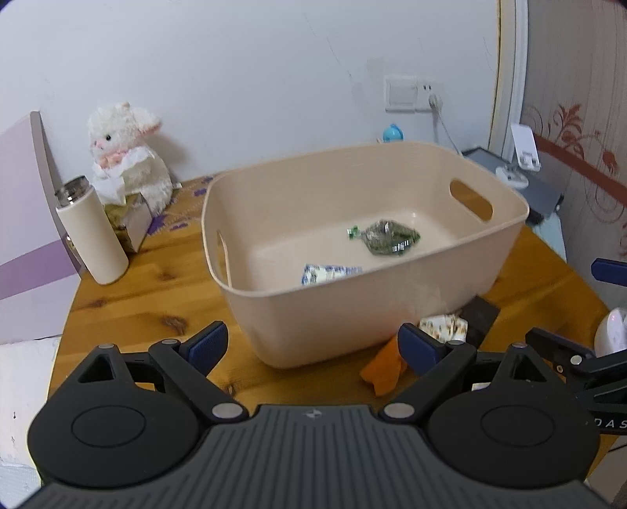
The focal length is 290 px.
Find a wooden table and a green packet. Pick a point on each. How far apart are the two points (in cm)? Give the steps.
Wooden table: pixel (149, 298), depth ≈ 33.0 cm
Green packet: pixel (389, 238), depth ≈ 35.4 cm
Difference across the image ≈ 31.4 cm
Depth difference = 35.4 - 33.0 = 2.4 cm
Total distance = sqrt(difference across the image^2 + depth difference^2) = sqrt(31.4^2 + 2.4^2) = 31.5 cm
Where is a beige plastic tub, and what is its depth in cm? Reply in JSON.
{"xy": [505, 251], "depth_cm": 23.6}
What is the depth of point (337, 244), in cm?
37.9
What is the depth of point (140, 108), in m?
0.411
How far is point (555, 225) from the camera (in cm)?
54.2
